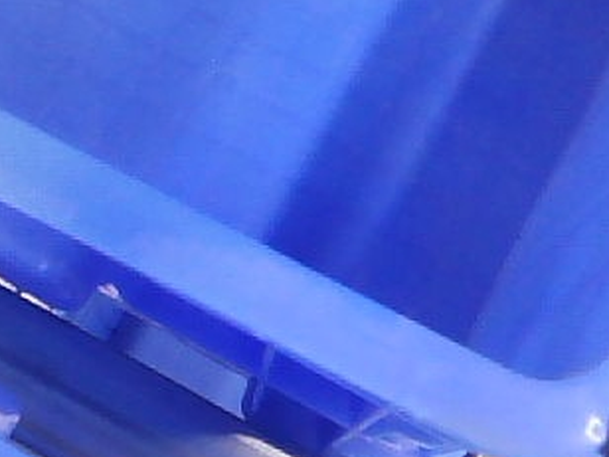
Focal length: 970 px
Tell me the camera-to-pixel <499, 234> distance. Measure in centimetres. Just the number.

35.7

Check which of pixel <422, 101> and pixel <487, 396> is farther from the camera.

pixel <422, 101>

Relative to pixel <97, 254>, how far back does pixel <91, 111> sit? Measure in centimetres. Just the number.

16.8

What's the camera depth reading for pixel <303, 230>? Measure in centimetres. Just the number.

35.4

